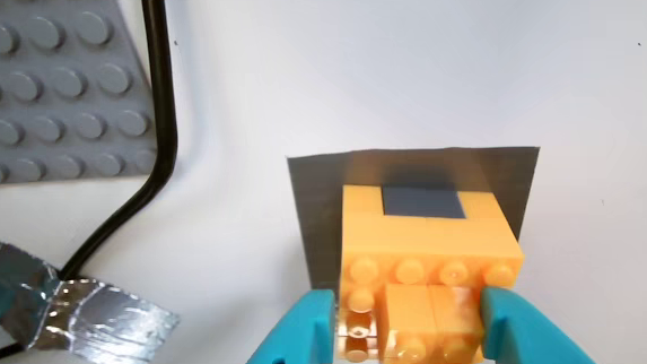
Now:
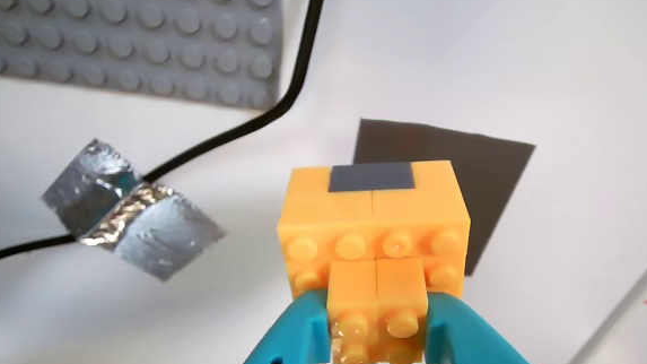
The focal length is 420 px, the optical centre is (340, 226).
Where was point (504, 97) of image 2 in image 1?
[474, 90]
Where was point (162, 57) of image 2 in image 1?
[12, 136]
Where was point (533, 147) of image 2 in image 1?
[537, 147]
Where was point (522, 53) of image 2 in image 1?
[484, 23]
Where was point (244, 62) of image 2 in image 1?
[111, 122]
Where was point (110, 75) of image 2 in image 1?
out of view
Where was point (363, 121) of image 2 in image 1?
[290, 160]
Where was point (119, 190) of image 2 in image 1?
[41, 291]
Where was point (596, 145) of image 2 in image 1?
[634, 126]
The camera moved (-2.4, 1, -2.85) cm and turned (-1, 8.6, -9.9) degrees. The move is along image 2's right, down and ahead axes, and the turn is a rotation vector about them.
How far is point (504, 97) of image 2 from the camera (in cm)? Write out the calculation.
In image 1: (474, 90)
Lens distortion: small
Corrected for the turn = (474, 90) rotated by (1, -8.6, 9.9) degrees = (429, 106)
Parallax in x = 429 - 504 = -75 px
Pixels from centre = 429 - 340 = 89 px
Depth = (focal length · move right - pixels from centre · move ahead) / parallax = (420 · (-2.4) - 89 · (-2.85)) / (-75) = (-1008 - (-253.65)) / (-75) = -754.35 / (-75) = 10.1 cm
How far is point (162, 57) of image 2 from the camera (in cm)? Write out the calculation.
In image 1: (12, 136)
Lens distortion: too large to triangulate
Depth by eye ≈ 9.2 cm
